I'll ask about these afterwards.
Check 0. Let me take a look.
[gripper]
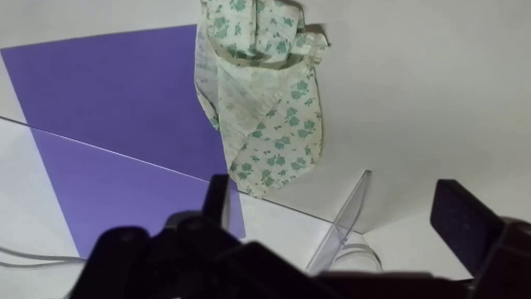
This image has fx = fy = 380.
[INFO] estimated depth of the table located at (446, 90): 52.6 cm
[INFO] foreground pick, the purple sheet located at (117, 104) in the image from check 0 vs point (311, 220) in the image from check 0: The purple sheet located at (117, 104) in the image from check 0
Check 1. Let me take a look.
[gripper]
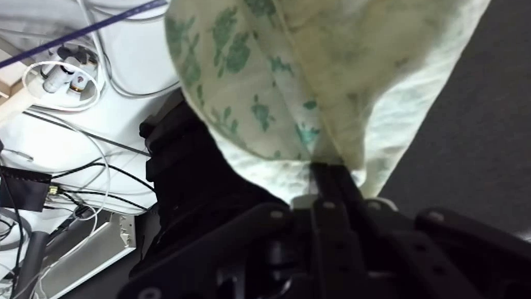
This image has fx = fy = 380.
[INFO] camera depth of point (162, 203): 82.9 cm
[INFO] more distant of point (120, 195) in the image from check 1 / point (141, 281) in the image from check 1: Point (120, 195) in the image from check 1
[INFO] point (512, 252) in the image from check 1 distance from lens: 10.4 cm
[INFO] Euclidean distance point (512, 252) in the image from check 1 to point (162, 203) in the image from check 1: 78.8 cm
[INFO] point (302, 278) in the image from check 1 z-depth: 9.6 cm
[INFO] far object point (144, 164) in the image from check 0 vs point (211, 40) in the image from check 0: Point (144, 164) in the image from check 0
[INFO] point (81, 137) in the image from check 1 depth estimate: 88.3 cm
